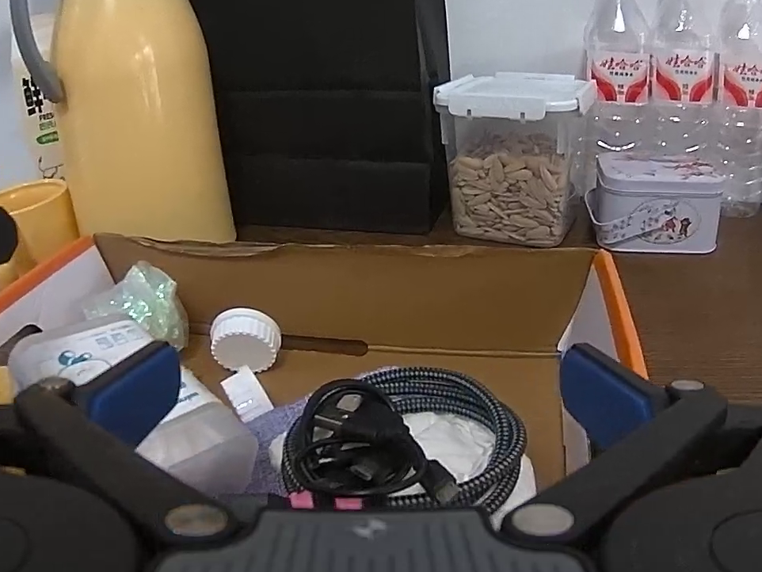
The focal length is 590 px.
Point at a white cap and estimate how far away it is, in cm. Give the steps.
Position in the image: (241, 335)
Endpoints: (210, 336), (280, 342)
Apparent span = √((280 - 210)² + (342 - 336)²) = 70 px
Real span ≈ 4.0 cm
Depth = focal length × real span / apparent span = 590 × 4.0 / 70 = 33.7 cm
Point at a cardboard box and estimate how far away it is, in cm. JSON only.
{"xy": [488, 314], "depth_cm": 32.5}
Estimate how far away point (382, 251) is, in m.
0.327
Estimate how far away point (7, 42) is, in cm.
74.4
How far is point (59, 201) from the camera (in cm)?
45.2
